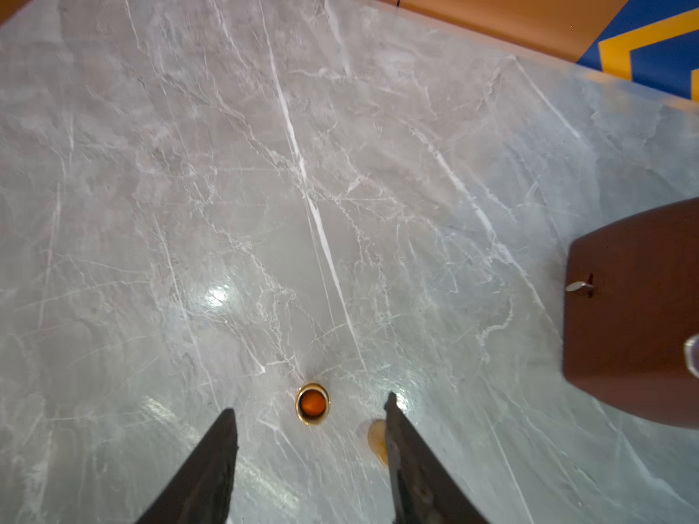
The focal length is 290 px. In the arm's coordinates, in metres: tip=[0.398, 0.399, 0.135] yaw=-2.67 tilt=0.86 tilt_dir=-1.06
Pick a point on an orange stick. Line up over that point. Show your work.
Orange stick: at (313, 403)
Spot straight below the gripper: (318, 412)
Gap right in the picture ≈ -0.003 m
Gap up in the picture ≈ 0.004 m
Picture right, in the arm's axes = (cos(yaw), sin(yaw)) = (cos(-2.67), sin(-2.67)) = (-0.891, -0.454)
Picture up, in the arm's axes = (-sin(yaw), cos(yaw)) = (0.454, -0.891)
Move = gap right × picture right + gap up × picture up = -0.003 × (-0.891, -0.454) + 0.004 × (0.454, -0.891) = (0.004, -0.002) m
Goal = tip + move = (0.398, 0.399) + (0.004, -0.002) = (0.402, 0.397) m
Distance to move = √(0.004² + (-0.002)²) = 0.004 m
Lined up before moving (within 0.02 m)? 0.004 < 0.02, so yes
